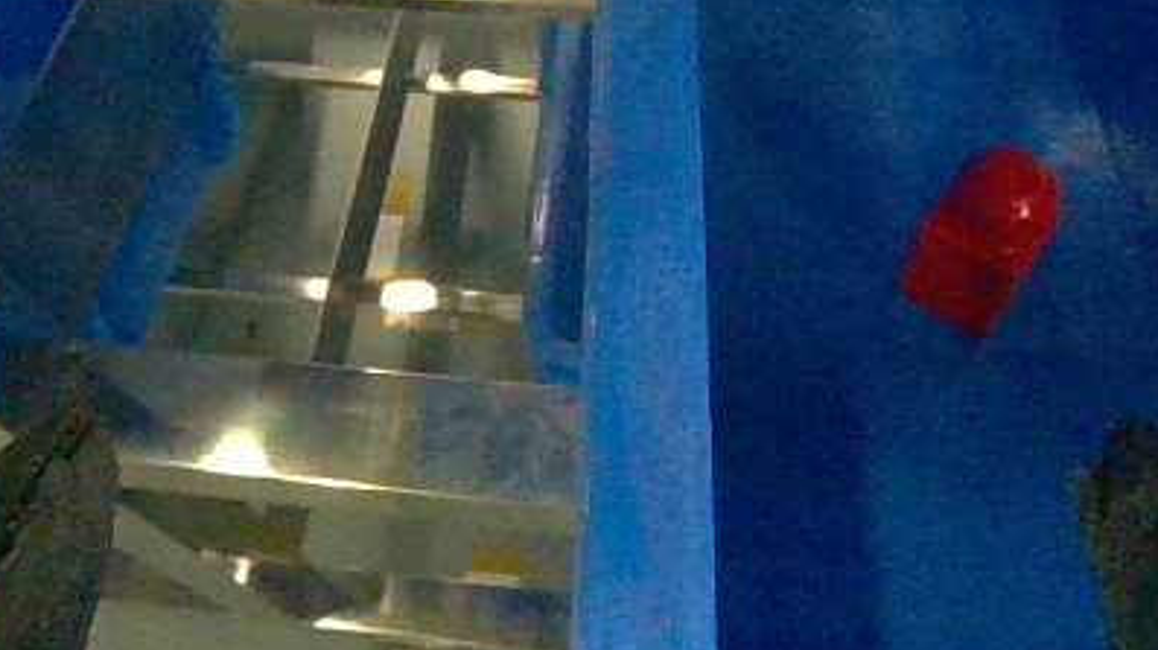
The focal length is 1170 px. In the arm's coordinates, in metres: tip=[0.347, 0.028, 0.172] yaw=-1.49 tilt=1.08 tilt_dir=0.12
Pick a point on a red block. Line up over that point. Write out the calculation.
Red block: at (981, 237)
Going straight down, the gripper lands at: (594, 598)
Offset right in the image ≈ 0.114 m
Offset up in the image ≈ 0.129 m
Image right, in the arm's axes = (cos(yaw), sin(yaw)) = (cos(-1.49), sin(-1.49)) = (0.081, -0.997)
Image up, in the arm's axes = (-sin(yaw), cos(yaw)) = (0.997, 0.081)
Move = offset right × image right + offset up × image up = 0.114 × (0.081, -0.997) + 0.129 × (0.997, 0.081) = (0.138, -0.103) m
Target = tip + move = (0.347, 0.028) + (0.138, -0.103) = (0.485, -0.075) m
Distance to move = √(0.138² + (-0.103)²) = 0.172 m
Lined up already (within 0.02 m)? 0.172 ≥ 0.02, so no
